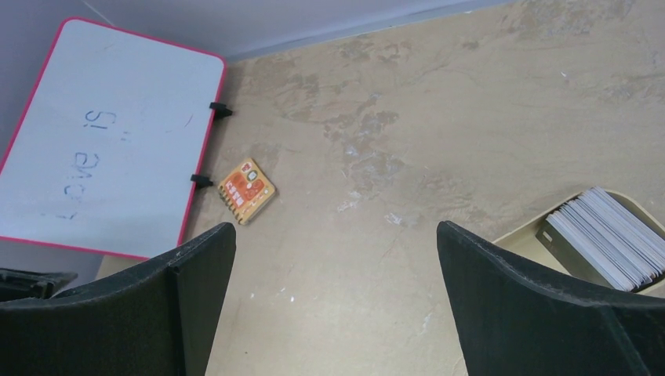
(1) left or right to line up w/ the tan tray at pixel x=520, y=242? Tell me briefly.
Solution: Right, I think.
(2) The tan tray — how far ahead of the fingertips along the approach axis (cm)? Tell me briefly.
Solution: Looks like 11.3 centimetres.
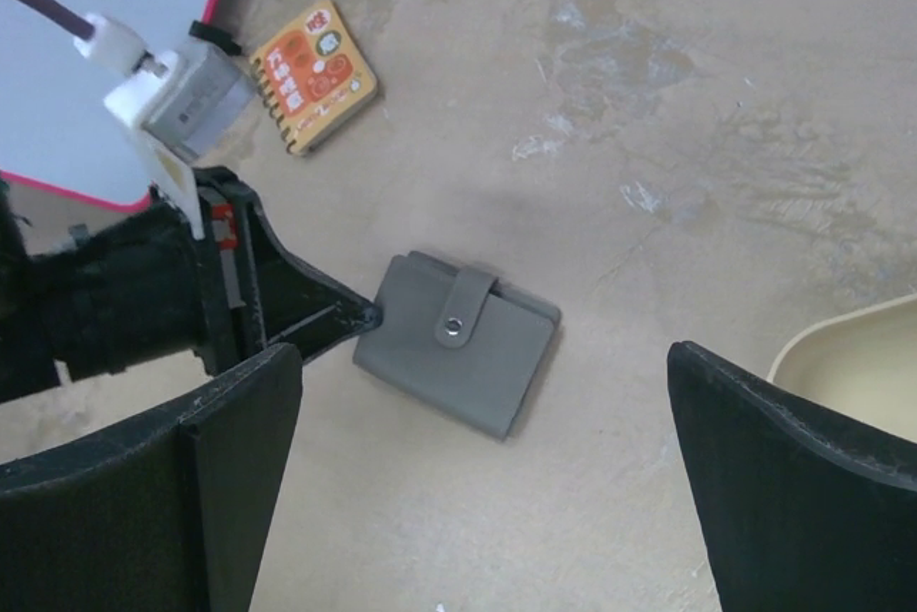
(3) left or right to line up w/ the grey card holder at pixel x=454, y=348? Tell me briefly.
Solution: Left, I think.
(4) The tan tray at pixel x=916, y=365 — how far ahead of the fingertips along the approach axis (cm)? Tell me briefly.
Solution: Looks like 6.7 centimetres.
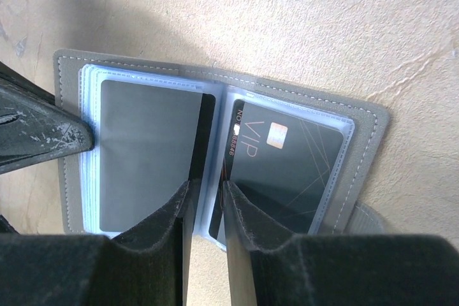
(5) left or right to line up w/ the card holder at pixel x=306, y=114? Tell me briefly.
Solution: Right, I think.
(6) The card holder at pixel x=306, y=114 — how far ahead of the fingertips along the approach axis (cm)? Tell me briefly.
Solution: Looks like 1.0 centimetres.
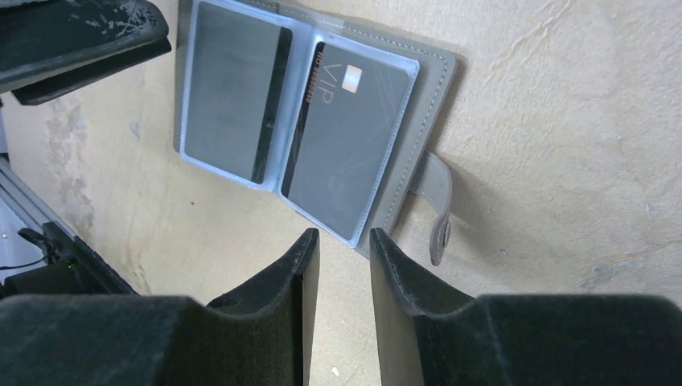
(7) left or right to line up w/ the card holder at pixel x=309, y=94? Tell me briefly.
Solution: Left, I think.
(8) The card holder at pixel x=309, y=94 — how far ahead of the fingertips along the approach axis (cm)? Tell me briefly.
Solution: Looks like 7.0 centimetres.
